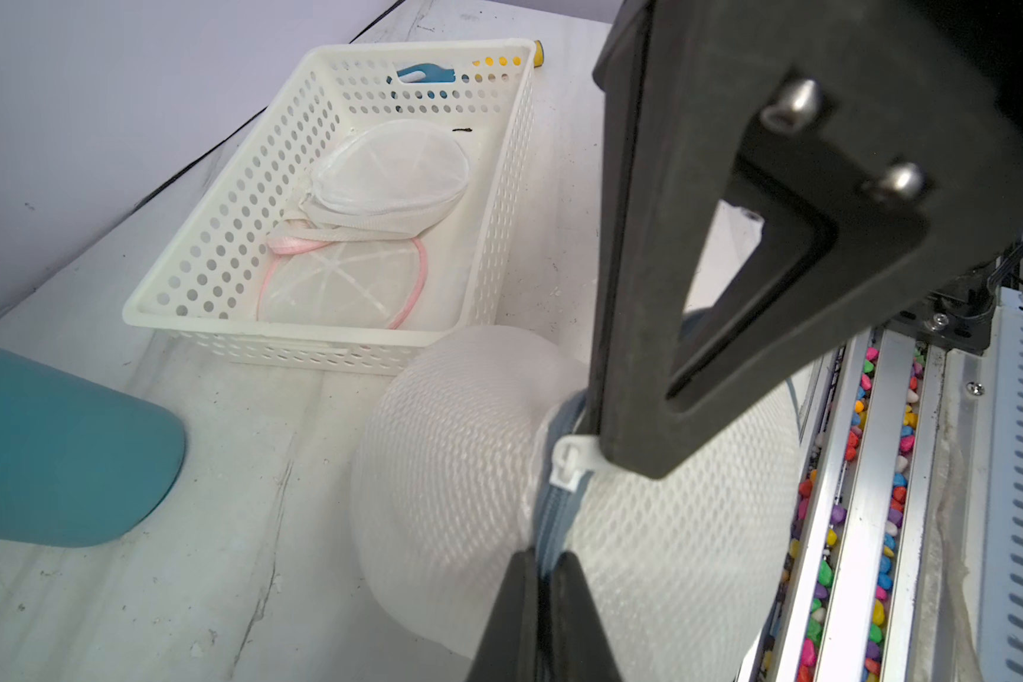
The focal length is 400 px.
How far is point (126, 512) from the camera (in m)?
0.28
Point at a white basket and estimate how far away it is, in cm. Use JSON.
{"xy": [343, 92], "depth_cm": 46.7}
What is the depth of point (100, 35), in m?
0.39
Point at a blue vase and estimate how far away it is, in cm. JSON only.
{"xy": [88, 449], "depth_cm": 25.2}
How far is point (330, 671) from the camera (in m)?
0.24
